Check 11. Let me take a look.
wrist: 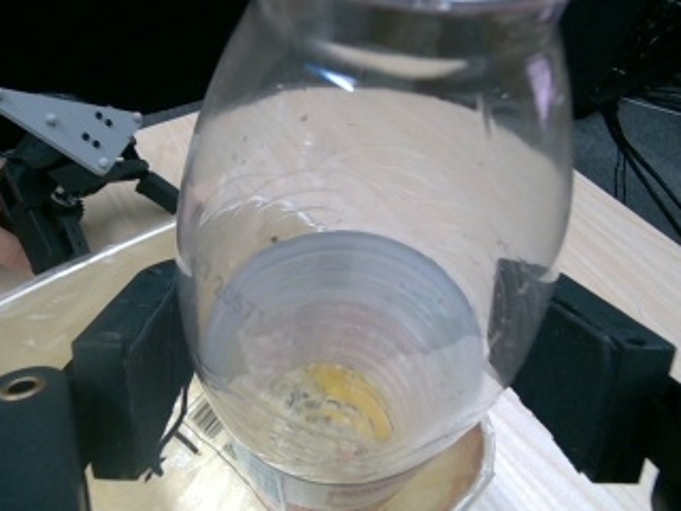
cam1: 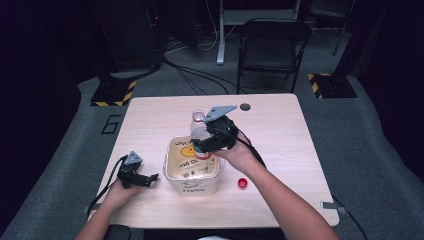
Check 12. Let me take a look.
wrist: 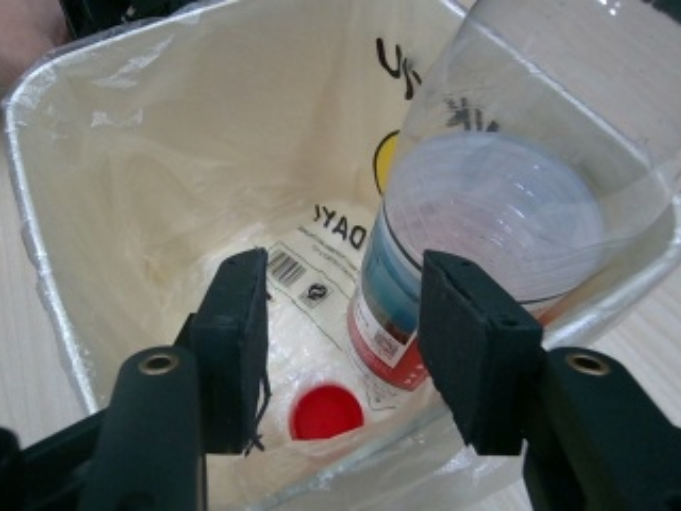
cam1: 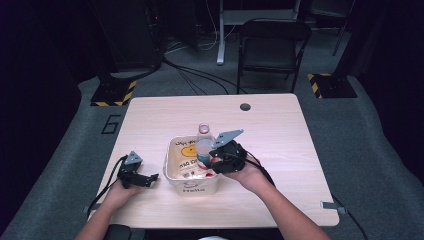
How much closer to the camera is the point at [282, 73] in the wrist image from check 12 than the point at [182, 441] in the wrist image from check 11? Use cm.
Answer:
7.3
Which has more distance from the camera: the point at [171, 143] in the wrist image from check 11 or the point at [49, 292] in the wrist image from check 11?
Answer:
point at [171, 143] in the wrist image from check 11
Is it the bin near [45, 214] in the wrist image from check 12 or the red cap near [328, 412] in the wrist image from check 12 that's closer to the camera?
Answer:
bin
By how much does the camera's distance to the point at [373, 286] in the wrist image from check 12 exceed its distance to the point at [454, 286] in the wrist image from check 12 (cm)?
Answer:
7.2
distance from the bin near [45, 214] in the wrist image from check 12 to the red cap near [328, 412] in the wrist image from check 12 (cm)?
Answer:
15.4
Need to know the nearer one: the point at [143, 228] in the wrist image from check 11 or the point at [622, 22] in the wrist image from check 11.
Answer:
point at [143, 228] in the wrist image from check 11
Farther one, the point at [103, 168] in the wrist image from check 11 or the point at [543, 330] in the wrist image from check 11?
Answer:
point at [103, 168] in the wrist image from check 11
